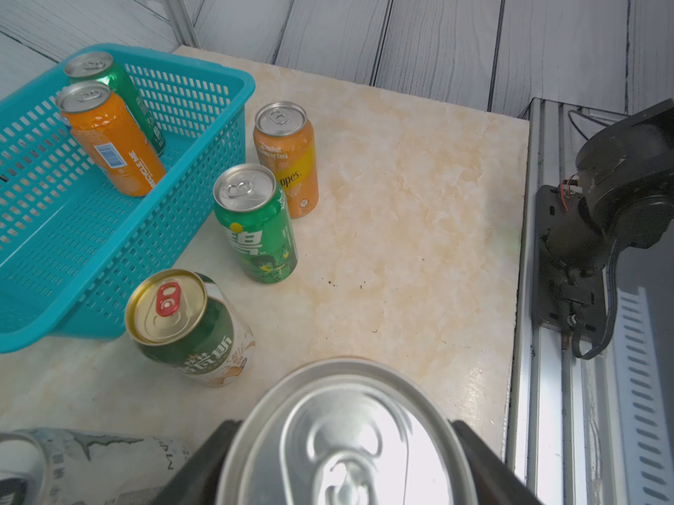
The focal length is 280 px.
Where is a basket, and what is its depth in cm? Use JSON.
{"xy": [39, 248], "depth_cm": 34.5}
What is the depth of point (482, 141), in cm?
44.9
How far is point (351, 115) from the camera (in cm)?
47.9
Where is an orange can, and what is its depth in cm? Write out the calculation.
Pixel: (98, 120)
Opposite edges: (87, 153), (135, 121)
Apparent size = √((135 − 87)² + (153 − 121)²) = 58 px
Real size ≈ 6.1 cm
Depth = focal length × real size / apparent size = 280 × 6.1 / 58 = 29.4 cm
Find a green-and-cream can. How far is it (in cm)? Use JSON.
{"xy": [185, 327], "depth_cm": 18.3}
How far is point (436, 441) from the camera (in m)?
0.07
